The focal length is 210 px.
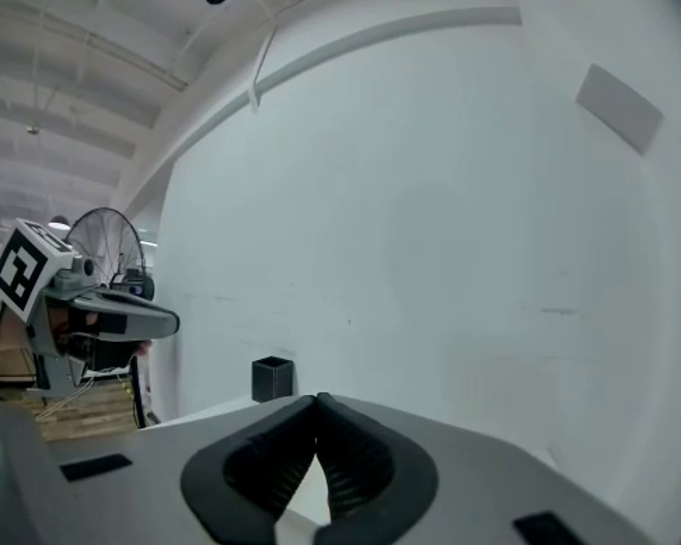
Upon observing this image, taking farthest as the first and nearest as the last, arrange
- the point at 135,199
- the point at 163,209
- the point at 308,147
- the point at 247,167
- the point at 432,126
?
the point at 135,199 > the point at 163,209 > the point at 247,167 > the point at 308,147 > the point at 432,126

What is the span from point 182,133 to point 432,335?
218.1 cm

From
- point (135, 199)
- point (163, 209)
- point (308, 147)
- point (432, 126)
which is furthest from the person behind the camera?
point (135, 199)

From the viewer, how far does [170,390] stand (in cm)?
96.9

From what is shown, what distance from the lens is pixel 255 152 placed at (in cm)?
84.7

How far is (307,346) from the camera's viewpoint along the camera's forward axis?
0.591 meters

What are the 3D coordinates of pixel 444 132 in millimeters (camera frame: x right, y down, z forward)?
(294, -385, 506)

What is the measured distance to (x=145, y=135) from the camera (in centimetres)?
249.6

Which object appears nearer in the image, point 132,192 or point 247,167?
point 247,167

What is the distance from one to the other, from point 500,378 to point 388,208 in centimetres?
48.4

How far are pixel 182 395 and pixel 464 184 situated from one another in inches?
61.17

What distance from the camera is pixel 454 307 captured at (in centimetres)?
44.7

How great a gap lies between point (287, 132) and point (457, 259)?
79.0 cm

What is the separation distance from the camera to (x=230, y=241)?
0.822 metres

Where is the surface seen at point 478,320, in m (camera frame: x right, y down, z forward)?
(0.303, 0.100, 0.421)

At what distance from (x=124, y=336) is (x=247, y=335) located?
62.3 cm

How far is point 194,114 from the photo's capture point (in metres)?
1.298

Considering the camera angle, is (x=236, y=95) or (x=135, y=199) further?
(x=135, y=199)

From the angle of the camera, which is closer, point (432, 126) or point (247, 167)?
point (432, 126)

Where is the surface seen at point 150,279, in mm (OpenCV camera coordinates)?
(-959, 25, 828)

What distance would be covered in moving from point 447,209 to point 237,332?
31.34 inches

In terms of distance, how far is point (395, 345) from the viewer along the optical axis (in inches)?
19.24

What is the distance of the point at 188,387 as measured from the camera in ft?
2.835
